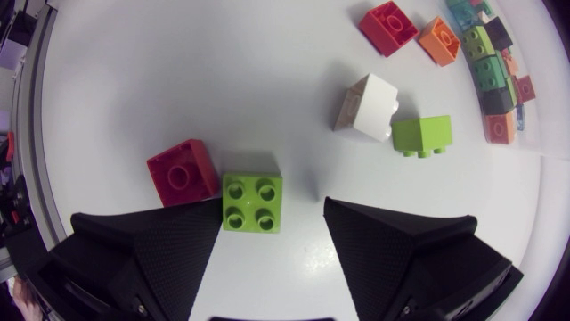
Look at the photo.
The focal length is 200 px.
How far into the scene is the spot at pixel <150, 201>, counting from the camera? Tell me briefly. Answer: Approximately 119 mm.
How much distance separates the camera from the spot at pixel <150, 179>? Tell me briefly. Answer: Close to 119 mm.
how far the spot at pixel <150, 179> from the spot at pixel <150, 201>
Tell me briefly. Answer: Estimated: 16 mm.
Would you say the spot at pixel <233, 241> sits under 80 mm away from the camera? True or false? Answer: False.
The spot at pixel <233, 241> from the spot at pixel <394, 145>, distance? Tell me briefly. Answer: Approximately 126 mm.
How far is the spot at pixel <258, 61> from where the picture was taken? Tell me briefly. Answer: Depth: 120 mm.
